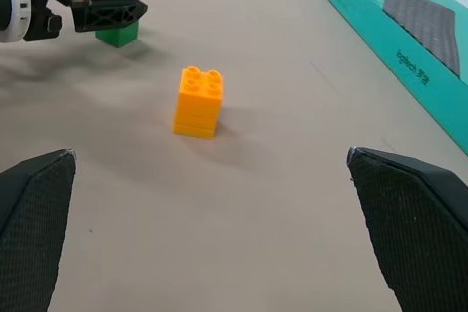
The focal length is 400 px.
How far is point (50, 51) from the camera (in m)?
0.351
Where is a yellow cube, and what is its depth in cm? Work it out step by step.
Location: (198, 103)
Endpoints: (194, 136), (204, 71)
Apparent size = √((204 - 194)² + (136 - 71)²) = 66 px
Physical size ≈ 4.8 cm
Depth = focal length × physical size / apparent size = 400 × 4.8 / 66 = 29.1 cm
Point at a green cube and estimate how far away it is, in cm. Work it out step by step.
Location: (117, 33)
Endpoints: (103, 41), (138, 32)
Apparent size = √((138 - 103)² + (41 - 32)²) = 36 px
Physical size ≈ 3.6 cm
Depth = focal length × physical size / apparent size = 400 × 3.6 / 36 = 40.0 cm
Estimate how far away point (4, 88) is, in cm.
30.1
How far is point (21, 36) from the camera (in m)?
0.287
